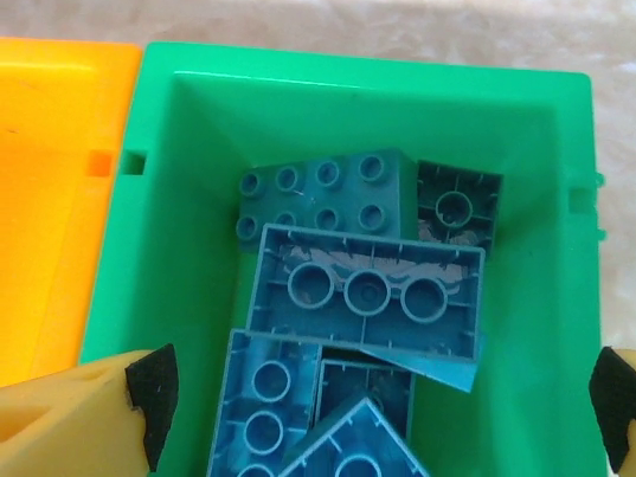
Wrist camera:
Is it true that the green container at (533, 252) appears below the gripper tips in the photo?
no

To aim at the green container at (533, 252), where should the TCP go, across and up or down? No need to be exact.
right: 42 mm; up: 2 mm

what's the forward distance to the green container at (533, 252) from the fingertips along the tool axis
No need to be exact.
41 mm

